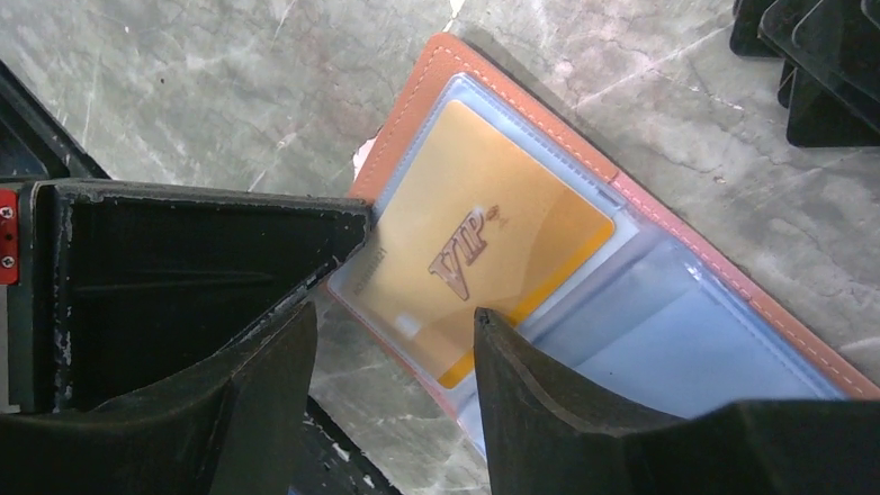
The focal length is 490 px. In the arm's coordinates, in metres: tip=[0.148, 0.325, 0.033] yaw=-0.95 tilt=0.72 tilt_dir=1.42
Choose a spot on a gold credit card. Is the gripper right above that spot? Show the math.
Gold credit card: at (487, 232)
Going straight down, the gripper lands at: (420, 296)
Gap right in the image ≈ 0.023 m
Gap up in the image ≈ 0.027 m
Image right, in the arm's axes = (cos(yaw), sin(yaw)) = (cos(-0.95), sin(-0.95)) = (0.582, -0.813)
Image up, in the arm's axes = (-sin(yaw), cos(yaw)) = (0.813, 0.582)
Move = gap right × image right + gap up × image up = 0.023 × (0.582, -0.813) + 0.027 × (0.813, 0.582) = (0.035, -0.003) m
Target = tip + move = (0.148, 0.325) + (0.035, -0.003) = (0.183, 0.322) m
Distance to move = √(0.035² + (-0.003)²) = 0.035 m
Lined up (within 0.02 m)? 0.035 ≥ 0.02, so no
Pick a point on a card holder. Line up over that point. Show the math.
Card holder: at (656, 320)
Going straight down, the gripper lands at: (420, 296)
Gap right in the image ≈ 0.070 m
Gap up in the image ≈ 0.010 m, after correcting for the viewing angle (in raw pixels, the point is below the landing spot)
Image right, in the arm's axes = (cos(yaw), sin(yaw)) = (cos(-0.95), sin(-0.95)) = (0.582, -0.813)
Image up, in the arm's axes = (-sin(yaw), cos(yaw)) = (0.813, 0.582)
Move = gap right × image right + gap up × image up = 0.070 × (0.582, -0.813) + 0.010 × (0.813, 0.582) = (0.049, -0.051) m
Target = tip + move = (0.148, 0.325) + (0.049, -0.051) = (0.197, 0.274) m
Distance to move = √(0.049² + (-0.051)²) = 0.071 m
Lined up before moving (within 0.02 m)? 0.071 ≥ 0.02, so no
